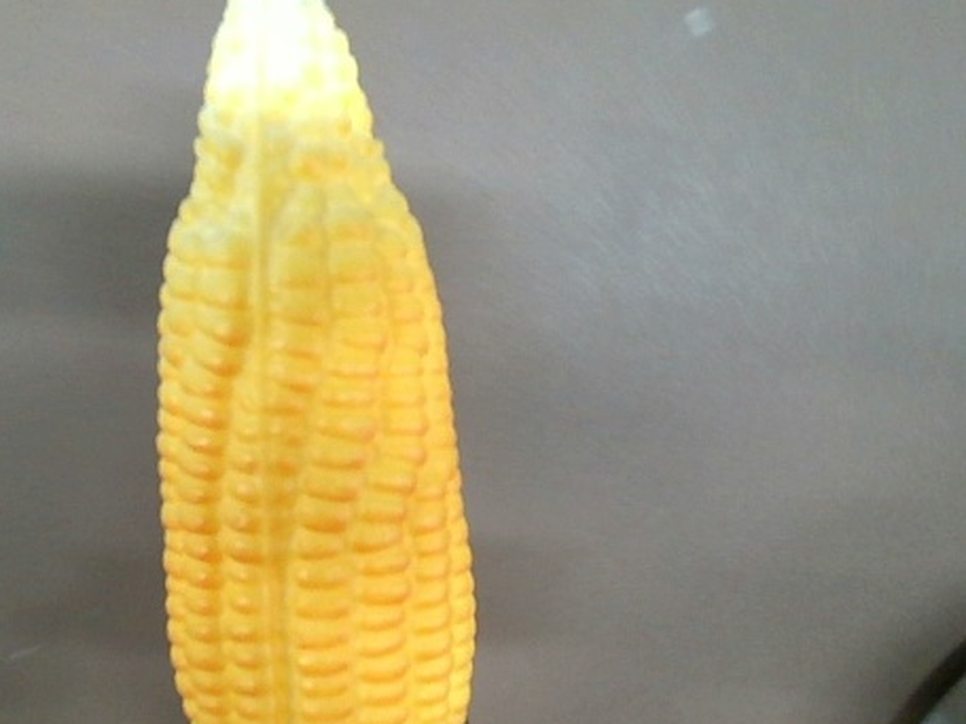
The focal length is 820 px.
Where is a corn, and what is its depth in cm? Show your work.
Pixel: (316, 551)
Endpoints: (159, 465), (456, 450)
Size in the image = √((456 - 159)² + (465 - 450)²) = 297 px
Physical size ≈ 4.2 cm
Distance from the camera = focal length × physical size / size in the image = 820 × 4.2 / 297 = 11.6 cm
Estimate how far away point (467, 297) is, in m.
0.203
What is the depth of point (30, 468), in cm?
21.4
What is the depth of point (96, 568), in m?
0.221
